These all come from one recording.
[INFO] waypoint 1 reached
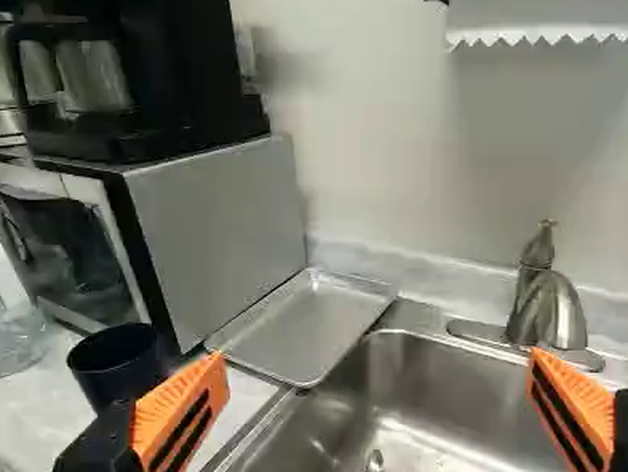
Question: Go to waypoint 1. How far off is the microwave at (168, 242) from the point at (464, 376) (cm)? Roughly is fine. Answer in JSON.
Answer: {"result_cm": 51}

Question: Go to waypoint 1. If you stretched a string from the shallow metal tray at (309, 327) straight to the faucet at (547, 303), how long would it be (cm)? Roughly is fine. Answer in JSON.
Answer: {"result_cm": 42}

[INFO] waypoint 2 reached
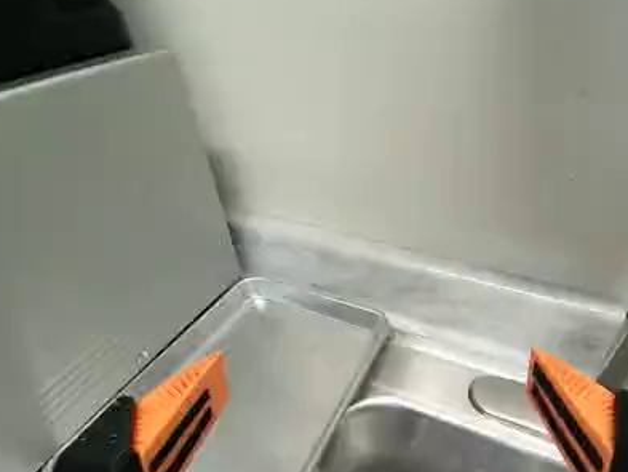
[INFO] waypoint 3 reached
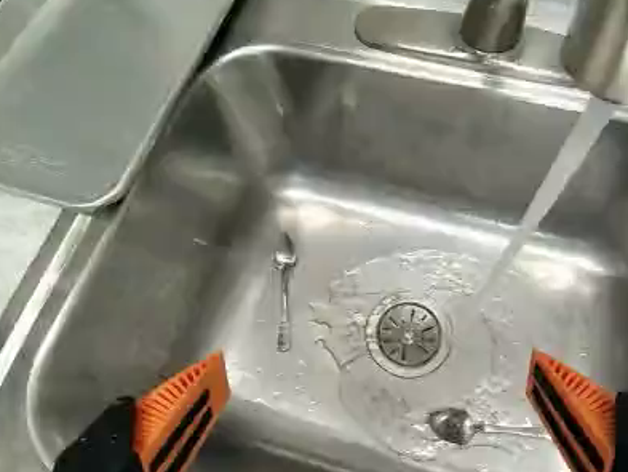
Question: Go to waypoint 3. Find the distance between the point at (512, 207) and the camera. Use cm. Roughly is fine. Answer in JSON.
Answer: {"result_cm": 44}

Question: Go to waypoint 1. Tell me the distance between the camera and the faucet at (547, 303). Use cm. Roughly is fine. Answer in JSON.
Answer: {"result_cm": 39}

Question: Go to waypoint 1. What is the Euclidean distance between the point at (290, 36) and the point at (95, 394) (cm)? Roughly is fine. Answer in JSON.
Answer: {"result_cm": 66}

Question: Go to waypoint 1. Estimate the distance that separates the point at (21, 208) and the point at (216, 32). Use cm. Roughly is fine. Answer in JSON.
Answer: {"result_cm": 41}

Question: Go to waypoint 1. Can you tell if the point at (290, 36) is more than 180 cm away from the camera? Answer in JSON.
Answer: {"result": false}

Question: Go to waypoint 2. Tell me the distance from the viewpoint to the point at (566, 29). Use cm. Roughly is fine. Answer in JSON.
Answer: {"result_cm": 28}

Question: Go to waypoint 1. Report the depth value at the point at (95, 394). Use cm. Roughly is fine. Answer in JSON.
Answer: {"result_cm": 41}

